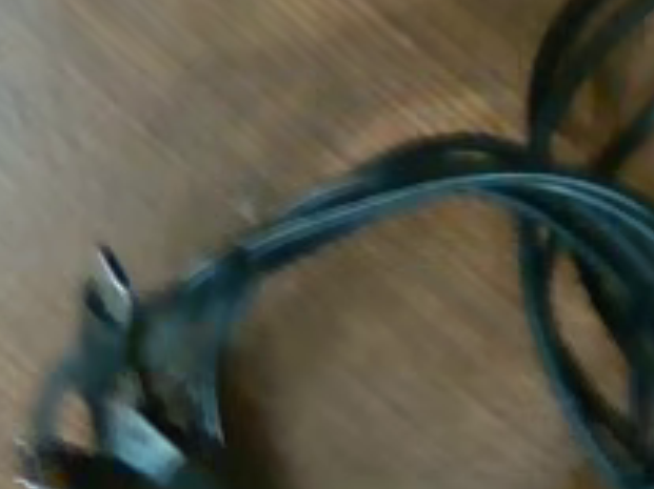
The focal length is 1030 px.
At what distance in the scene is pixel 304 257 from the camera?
0.655 ft

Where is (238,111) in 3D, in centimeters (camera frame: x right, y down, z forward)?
(-1.7, -2.6, 20.2)

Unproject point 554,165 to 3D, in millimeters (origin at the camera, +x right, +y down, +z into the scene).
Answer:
(42, -14, 184)

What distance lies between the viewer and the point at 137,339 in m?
0.21

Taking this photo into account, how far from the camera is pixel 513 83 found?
0.19 m

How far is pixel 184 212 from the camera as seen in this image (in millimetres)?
205

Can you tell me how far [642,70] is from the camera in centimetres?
18.6

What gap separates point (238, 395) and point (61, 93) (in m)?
0.07

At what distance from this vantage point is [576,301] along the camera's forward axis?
0.622 feet

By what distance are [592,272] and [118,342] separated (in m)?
0.09

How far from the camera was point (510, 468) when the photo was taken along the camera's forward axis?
0.634 ft

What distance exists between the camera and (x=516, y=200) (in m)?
0.18

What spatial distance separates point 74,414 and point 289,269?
0.05 metres

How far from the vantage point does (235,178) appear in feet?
0.67

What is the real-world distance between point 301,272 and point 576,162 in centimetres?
5.7

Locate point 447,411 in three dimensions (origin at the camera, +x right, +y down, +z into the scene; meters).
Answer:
(0.023, 0.032, 0.195)

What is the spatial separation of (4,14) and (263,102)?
0.06 metres
